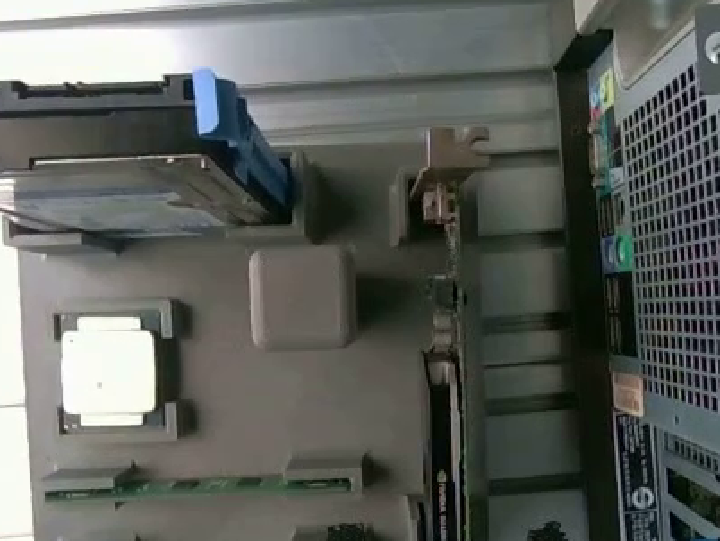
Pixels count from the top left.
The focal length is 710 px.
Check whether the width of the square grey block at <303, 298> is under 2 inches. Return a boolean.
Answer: True
